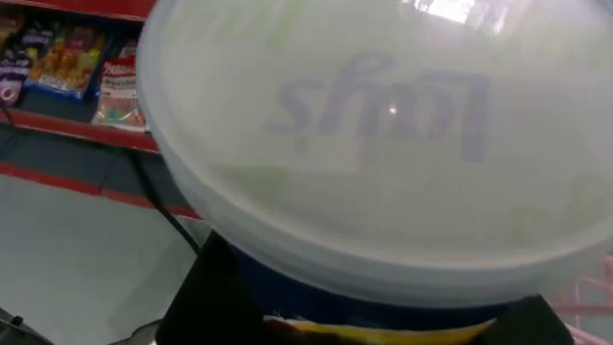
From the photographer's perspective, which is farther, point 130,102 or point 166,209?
point 166,209

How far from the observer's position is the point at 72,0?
17.45 inches

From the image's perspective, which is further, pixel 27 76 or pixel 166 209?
pixel 166 209

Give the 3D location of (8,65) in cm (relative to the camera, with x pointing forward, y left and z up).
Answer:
(92.8, 73.2, 26.4)

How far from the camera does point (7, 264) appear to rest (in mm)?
1261

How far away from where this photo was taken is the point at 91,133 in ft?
2.826

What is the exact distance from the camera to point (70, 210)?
130.2cm

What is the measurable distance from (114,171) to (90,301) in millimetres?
418

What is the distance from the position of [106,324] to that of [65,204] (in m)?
0.445

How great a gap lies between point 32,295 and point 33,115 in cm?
67.1

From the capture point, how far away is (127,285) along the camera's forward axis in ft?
3.934

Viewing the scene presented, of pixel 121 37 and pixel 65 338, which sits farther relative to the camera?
pixel 65 338

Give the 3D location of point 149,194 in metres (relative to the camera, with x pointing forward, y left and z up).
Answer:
(1.215, 0.504, -0.071)

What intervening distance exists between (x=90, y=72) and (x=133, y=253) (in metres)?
0.614

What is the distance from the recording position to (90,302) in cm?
119.1

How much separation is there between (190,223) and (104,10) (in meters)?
0.883

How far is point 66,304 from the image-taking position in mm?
1197

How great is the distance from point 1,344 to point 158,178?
0.805m

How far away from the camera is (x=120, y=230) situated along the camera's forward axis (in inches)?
49.71

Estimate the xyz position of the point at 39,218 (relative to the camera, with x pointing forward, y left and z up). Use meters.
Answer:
(1.303, 0.919, -0.159)

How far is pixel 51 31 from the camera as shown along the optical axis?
0.952 m
